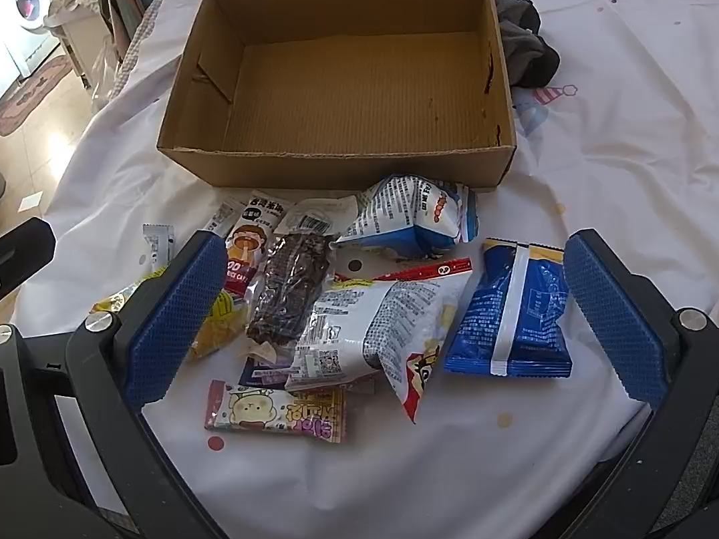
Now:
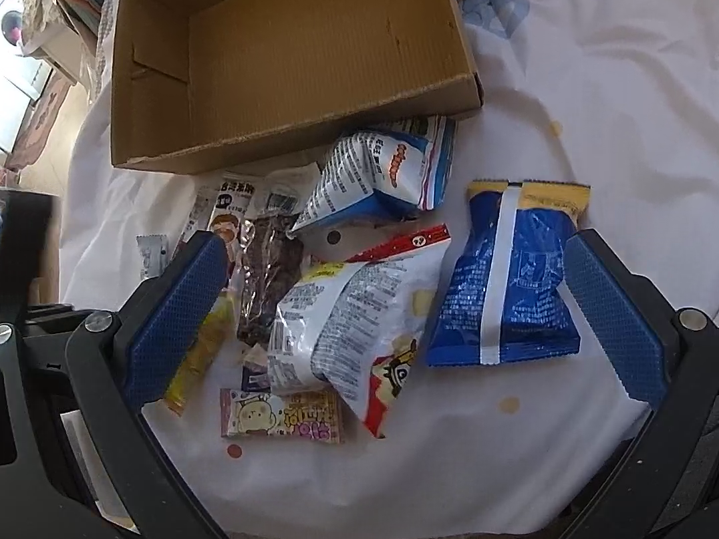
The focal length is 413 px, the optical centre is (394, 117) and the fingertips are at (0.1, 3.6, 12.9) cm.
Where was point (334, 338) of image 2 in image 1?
[385, 327]
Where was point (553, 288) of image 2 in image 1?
[555, 319]
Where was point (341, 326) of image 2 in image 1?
[390, 319]
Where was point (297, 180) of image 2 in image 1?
[330, 208]
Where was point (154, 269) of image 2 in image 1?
[162, 256]
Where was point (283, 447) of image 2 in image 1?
[274, 443]
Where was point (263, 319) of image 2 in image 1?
[279, 320]
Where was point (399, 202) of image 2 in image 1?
[436, 235]
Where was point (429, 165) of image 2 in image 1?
[461, 214]
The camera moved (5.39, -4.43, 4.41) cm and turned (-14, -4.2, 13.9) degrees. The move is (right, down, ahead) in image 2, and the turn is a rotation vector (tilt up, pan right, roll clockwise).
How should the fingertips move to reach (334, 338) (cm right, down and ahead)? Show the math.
Match in image 1: (385, 327)
Lens distortion: noticeable, but triangulation still works here
Corrected for the turn = (385, 327) rotated by (14, 4.2, -13.9) degrees = (450, 206)
Parallax in y = 206 - 338 = -132 px
Pixels from centre = 206 - 117 = 89 px
Depth = (focal length * move down - pixels from centre * move ahead) / parallax = (413 * (-4.43) - 89 * 4.41) / (-132) = (-1829.59 - 392.49) / (-132) = -2222.08 / (-132) = 16.8 cm
Right of the camera: about -2.8 cm
Down from the camera: about 10.1 cm
From the fingertips = (right, down, depth) - fingertips = (-2.8, 10.1, 16.8) - (0.1, 3.6, 12.9) = (-2.9, 6.5, 3.9) cm
Would the fingertips close on that exact spot? no
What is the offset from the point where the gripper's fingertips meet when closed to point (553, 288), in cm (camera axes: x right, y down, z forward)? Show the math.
Match in image 1: (555, 319)
Lens distortion: noticeable, but triangulation still works here
Corrected for the turn = (555, 319) rotated by (14, 4.2, -13.9) degrees = (608, 166)
Parallax in y = 166 - 288 = -122 px
Pixels from centre = 166 - 117 = 49 px
Depth = (focal length * move down - pixels from centre * move ahead) / parallax = (413 * (-4.43) - 49 * 4.41) / (-122) = (-1829.59 - 216.09) / (-122) = -2045.68 / (-122) = 16.8 cm
Right of the camera: about 7.3 cm
Down from the camera: about 7.9 cm
From the fingertips = (right, down, depth) - fingertips = (7.3, 7.9, 16.8) - (0.1, 3.6, 12.9) = (7.2, 4.3, 3.9) cm
Would the fingertips close on that exact spot? no
